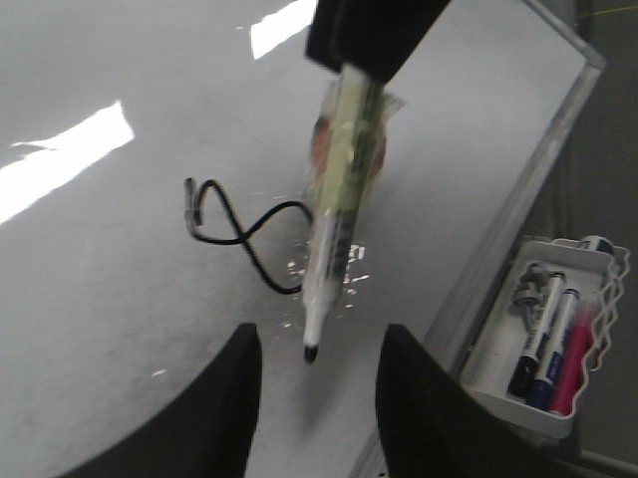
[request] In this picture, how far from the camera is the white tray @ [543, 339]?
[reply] 17.8 in
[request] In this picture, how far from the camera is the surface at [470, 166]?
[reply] 14.1 in
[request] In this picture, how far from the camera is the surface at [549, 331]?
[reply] 18.0 in
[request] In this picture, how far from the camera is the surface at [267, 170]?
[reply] 10.6 in
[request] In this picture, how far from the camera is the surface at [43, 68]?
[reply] 9.2 in
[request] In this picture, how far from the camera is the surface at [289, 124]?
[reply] 11.5 in
